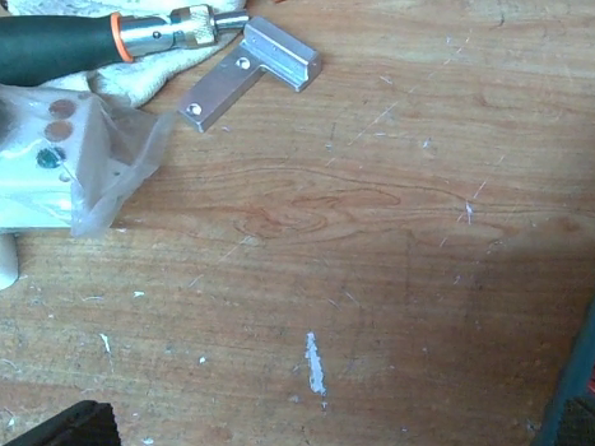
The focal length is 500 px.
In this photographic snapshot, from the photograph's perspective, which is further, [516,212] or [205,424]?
[516,212]

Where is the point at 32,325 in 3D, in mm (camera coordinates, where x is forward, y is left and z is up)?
(237, 124, -48)

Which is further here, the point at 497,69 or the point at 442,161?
the point at 497,69

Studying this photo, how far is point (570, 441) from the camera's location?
0.279ft

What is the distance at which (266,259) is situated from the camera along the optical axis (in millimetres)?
237

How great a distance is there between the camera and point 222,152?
10.65 inches

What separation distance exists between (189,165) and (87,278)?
0.251ft

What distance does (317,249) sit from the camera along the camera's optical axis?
0.237 m

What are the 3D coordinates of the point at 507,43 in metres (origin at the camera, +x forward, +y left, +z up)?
(0.282, -0.121, 0.103)

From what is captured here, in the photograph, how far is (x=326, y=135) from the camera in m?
0.267

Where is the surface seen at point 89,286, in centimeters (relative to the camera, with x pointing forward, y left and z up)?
(24.3, 10.0, -3.1)

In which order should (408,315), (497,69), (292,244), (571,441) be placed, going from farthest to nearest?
(497,69), (292,244), (408,315), (571,441)

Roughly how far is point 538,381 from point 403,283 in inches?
2.75

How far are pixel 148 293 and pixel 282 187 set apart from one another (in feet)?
0.272

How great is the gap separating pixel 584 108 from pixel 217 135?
0.646 feet

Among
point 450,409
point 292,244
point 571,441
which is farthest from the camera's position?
point 292,244

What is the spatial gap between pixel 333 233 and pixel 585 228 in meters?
0.119

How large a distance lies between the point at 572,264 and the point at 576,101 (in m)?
0.097

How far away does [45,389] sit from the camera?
0.222 m

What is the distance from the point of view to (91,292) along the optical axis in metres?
0.241

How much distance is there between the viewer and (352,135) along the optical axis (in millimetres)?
265

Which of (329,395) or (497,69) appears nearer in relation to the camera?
(329,395)

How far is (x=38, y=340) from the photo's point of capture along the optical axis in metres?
0.233
